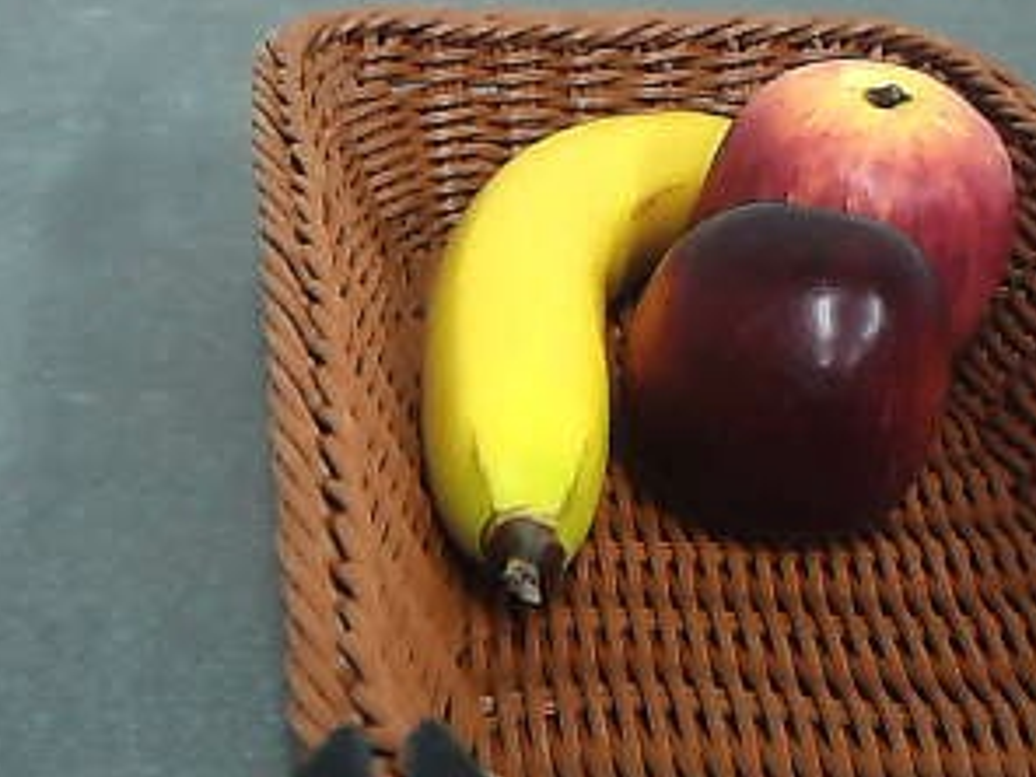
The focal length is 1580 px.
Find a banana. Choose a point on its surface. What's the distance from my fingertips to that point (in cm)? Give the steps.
Where the fingertips would meet: pixel (403, 773), depth ≈ 12.3 cm
Banana: pixel (579, 215), depth ≈ 35.4 cm
Ahead = object depth - fingertip depth = 35.4 - 12.3 = 23.1 cm
Right of the fingertips ≈ 4.1 cm
Down from the fingertips ≈ -6.9 cm
Total distance = sqrt(ahead^2 + right^2 + down^2) = sqrt(23.1^2 + 4.1^2 + (-6.9)^2) = 24.5 cm
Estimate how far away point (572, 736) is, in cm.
27.4
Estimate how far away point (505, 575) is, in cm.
27.6
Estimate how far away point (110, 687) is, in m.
0.294
